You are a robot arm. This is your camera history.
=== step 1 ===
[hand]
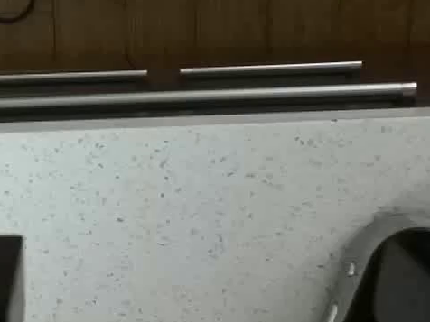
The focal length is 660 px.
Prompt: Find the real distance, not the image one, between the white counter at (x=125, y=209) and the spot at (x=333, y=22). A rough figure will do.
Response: 978mm

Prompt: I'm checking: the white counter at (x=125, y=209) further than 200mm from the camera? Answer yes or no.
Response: yes

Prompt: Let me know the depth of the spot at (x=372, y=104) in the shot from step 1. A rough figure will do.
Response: 498mm

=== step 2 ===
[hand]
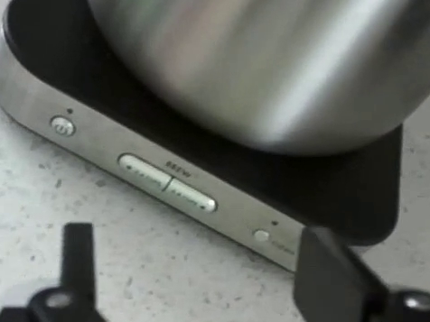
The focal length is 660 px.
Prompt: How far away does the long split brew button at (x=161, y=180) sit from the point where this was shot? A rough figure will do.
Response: 251mm

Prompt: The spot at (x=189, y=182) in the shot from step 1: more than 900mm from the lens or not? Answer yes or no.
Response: no

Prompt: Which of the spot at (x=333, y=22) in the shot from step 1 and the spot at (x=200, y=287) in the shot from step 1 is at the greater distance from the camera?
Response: the spot at (x=333, y=22) in the shot from step 1

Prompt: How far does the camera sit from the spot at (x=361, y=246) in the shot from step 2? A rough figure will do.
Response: 262mm

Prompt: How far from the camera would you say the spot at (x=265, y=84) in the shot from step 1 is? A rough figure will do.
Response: 528mm

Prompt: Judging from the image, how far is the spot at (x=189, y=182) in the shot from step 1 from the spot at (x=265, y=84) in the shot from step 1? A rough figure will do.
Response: 136mm

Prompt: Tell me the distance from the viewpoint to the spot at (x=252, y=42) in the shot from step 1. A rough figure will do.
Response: 1302mm

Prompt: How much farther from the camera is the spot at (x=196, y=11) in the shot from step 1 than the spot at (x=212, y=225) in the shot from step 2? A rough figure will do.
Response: 1010mm

